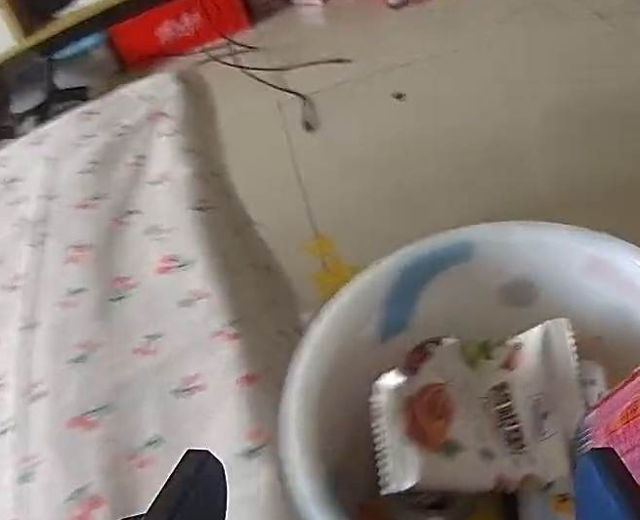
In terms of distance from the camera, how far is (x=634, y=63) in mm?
830

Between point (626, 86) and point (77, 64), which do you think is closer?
point (626, 86)

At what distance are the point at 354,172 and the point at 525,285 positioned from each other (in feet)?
1.757

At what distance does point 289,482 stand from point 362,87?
0.819 metres

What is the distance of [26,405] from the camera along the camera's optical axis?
261 millimetres

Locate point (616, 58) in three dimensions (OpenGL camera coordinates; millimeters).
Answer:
(465, 336, -849)

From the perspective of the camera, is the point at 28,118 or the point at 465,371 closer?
the point at 465,371

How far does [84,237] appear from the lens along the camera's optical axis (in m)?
0.331

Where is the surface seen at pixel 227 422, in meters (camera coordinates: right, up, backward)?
(-0.038, -0.064, -0.232)

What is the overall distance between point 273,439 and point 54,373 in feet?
0.396

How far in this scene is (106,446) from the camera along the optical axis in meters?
0.236

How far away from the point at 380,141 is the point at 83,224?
1.849 ft

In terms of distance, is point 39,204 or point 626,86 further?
point 626,86

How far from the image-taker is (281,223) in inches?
30.60

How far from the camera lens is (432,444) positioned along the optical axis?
21.4cm

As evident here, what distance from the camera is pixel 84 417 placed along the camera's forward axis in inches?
9.74

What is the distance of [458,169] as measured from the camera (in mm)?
760
